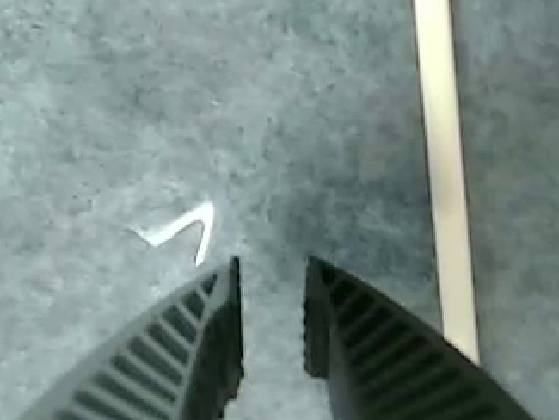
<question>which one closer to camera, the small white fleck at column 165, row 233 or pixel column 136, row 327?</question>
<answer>Pixel column 136, row 327</answer>
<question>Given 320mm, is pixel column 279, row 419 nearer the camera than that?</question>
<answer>Yes</answer>
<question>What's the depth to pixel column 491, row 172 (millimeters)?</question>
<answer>134mm</answer>
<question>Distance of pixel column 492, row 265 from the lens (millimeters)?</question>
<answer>138mm</answer>
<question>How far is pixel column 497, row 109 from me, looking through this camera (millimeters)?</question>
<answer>132mm</answer>
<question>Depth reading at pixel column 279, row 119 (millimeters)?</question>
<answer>135mm</answer>
